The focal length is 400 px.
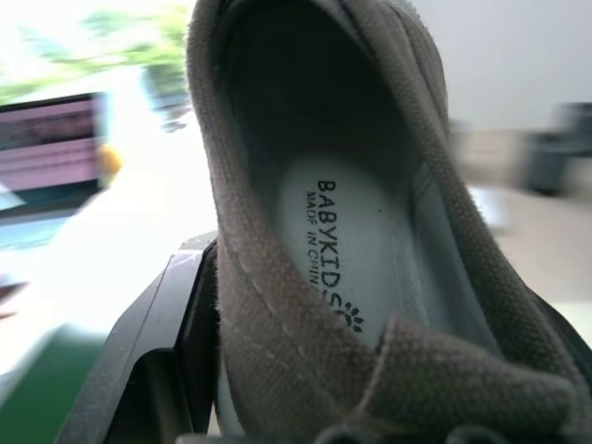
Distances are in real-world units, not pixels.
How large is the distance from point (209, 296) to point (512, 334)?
0.169 ft

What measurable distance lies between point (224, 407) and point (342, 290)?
0.130ft

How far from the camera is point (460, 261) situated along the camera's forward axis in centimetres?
6.6

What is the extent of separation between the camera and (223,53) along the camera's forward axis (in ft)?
0.245

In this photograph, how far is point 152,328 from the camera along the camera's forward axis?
0.065 m

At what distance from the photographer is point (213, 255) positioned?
0.086 metres

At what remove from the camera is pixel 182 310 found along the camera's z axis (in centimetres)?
6.7

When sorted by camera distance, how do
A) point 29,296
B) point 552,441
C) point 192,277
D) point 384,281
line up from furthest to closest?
point 29,296 → point 384,281 → point 192,277 → point 552,441

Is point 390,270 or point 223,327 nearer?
point 223,327

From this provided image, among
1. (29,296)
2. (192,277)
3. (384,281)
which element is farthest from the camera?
(29,296)

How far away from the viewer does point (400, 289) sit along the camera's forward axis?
97 millimetres

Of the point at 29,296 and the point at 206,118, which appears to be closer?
the point at 206,118

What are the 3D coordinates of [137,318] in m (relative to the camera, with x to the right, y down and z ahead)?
(-0.027, 0.017, 0.067)

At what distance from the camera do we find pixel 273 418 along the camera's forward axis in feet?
0.201

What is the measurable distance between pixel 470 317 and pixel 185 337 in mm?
47

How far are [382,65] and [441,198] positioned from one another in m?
0.025

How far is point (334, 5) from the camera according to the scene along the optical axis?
0.069 meters

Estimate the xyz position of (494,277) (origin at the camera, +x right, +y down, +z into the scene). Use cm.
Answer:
(3.1, 0.9, 6.1)

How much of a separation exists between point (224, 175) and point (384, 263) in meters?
0.056

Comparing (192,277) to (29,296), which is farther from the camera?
(29,296)

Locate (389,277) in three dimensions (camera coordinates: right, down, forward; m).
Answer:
(0.024, 0.014, 0.100)

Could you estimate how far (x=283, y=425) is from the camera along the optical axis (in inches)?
2.37

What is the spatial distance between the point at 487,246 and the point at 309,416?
1.49 inches
